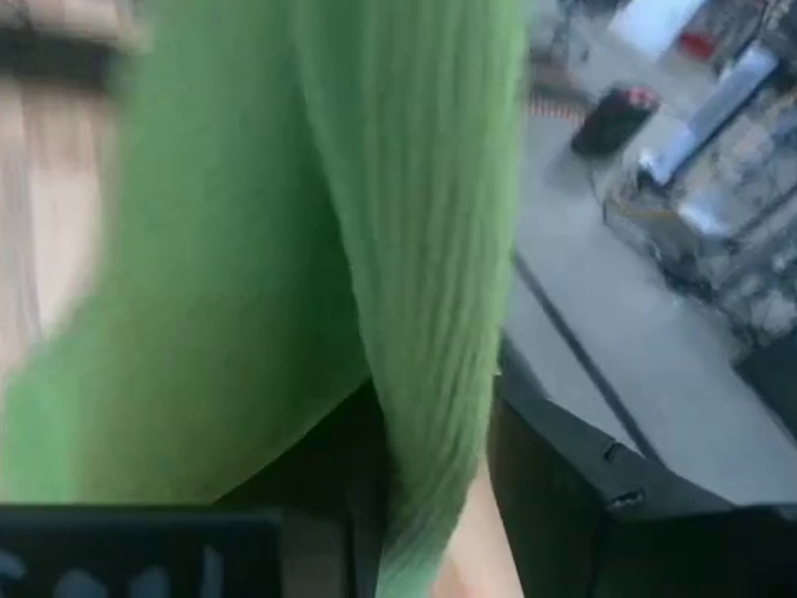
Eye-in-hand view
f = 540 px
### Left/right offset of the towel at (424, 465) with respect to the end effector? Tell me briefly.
Approximately 0.5 centimetres to the left.

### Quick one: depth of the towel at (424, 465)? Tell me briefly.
It's about 8.4 centimetres away.

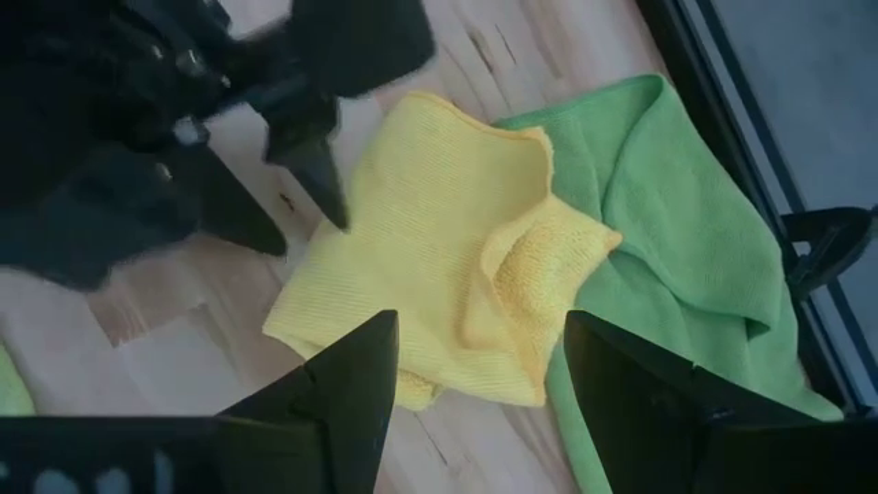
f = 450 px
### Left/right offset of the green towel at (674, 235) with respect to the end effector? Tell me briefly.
Approximately 15.4 centimetres to the right.

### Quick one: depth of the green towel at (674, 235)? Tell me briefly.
It's about 31.6 centimetres away.

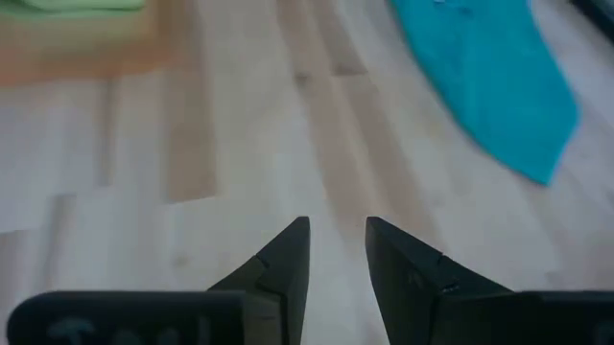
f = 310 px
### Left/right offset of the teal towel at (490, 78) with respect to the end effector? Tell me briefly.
Approximately 19.1 centimetres to the right.

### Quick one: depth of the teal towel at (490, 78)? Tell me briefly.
It's about 34.2 centimetres away.

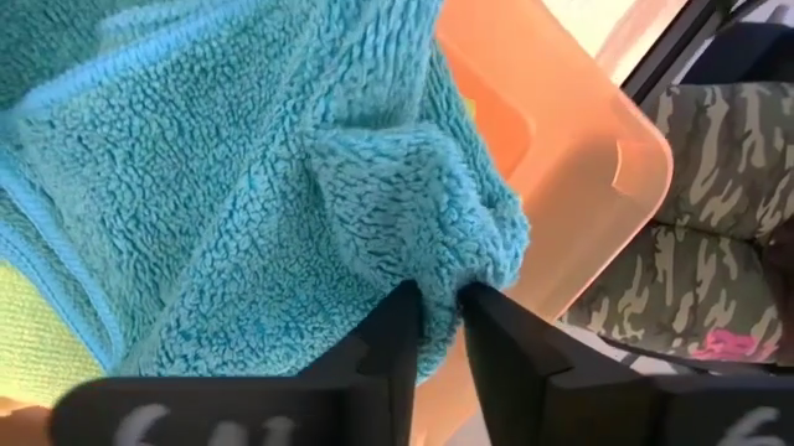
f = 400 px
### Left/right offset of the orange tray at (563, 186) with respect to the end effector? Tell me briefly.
Approximately 6.5 centimetres to the right.

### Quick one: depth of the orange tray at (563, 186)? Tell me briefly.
It's about 18.6 centimetres away.

